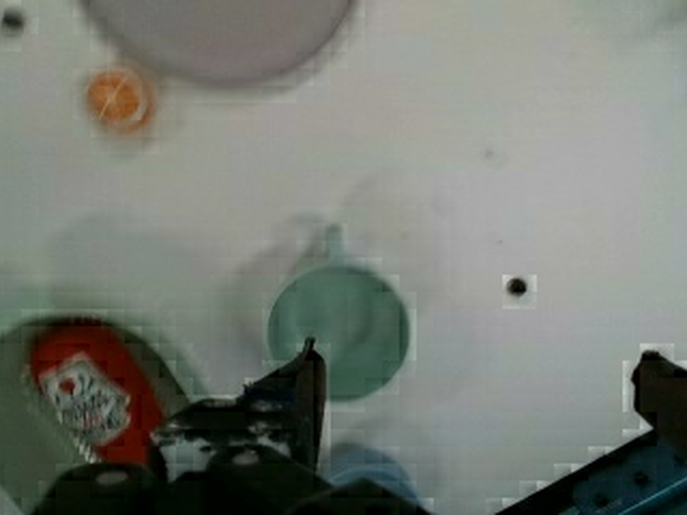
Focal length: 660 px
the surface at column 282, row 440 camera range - 4.4in
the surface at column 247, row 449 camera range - 4.1in
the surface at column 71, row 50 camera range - 18.1in
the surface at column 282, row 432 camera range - 4.5in
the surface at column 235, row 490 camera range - 3.7in
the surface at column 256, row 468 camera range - 3.9in
